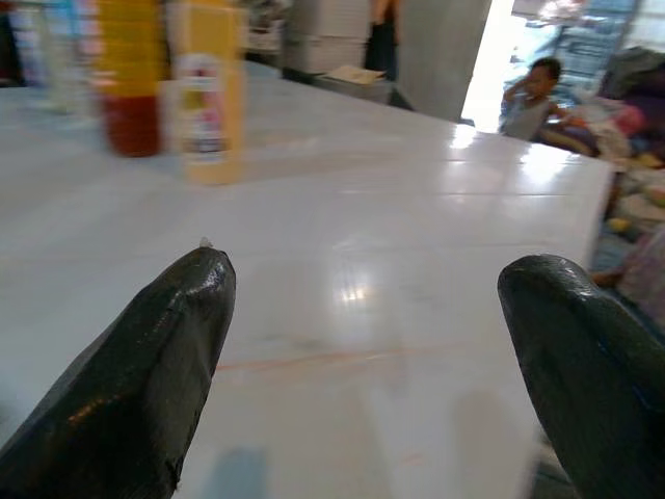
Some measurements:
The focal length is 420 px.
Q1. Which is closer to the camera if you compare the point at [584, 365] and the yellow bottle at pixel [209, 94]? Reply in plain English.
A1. Checking the point at [584, 365] against the yellow bottle at pixel [209, 94], the one with less depth is the point at [584, 365].

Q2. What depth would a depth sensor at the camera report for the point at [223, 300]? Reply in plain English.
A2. The distance between the lens and the point at [223, 300] is 9.1 centimeters.

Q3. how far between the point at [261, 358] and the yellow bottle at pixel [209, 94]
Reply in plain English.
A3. The distance from the point at [261, 358] to the yellow bottle at pixel [209, 94] is 23.8 centimeters.

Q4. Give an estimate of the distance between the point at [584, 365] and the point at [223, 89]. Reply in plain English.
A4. The Euclidean distance from the point at [584, 365] to the point at [223, 89] measures 34.5 centimeters.

